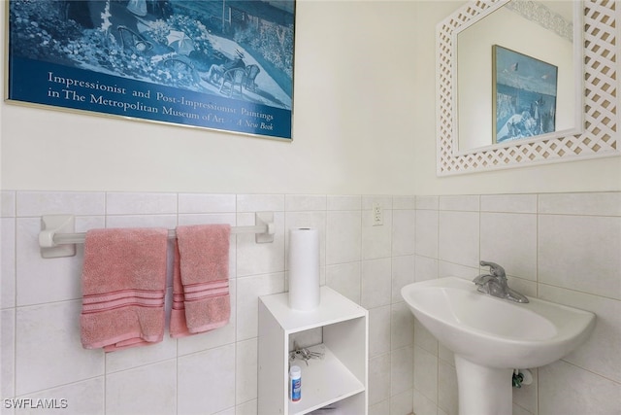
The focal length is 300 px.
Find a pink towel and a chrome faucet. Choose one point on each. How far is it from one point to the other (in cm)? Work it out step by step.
Pink towel: at (123, 288), depth: about 76.0 cm
Chrome faucet: at (497, 284), depth: about 95.8 cm
Offset across the image: about 105.8 cm
Depth offset = 95.8 - 76.0 = 19.8 cm
Distance = sqrt(offset across the image^2 + depth offset^2) = sqrt(105.8^2 + 19.8^2) = 107.6 cm
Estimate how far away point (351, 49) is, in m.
1.16
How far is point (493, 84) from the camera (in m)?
1.06
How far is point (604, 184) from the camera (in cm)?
81.4
